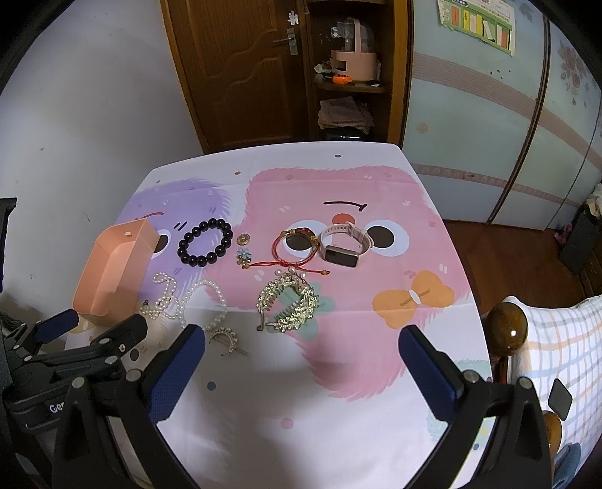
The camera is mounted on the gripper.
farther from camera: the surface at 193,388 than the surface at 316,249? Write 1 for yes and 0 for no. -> 0
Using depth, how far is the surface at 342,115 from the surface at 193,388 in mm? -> 1278
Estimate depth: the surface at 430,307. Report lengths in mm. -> 241
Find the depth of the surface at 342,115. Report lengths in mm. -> 1039
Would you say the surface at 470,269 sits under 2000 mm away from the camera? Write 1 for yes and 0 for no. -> 1
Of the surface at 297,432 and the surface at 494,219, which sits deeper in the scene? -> surface at 494,219
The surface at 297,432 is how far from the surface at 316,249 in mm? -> 222
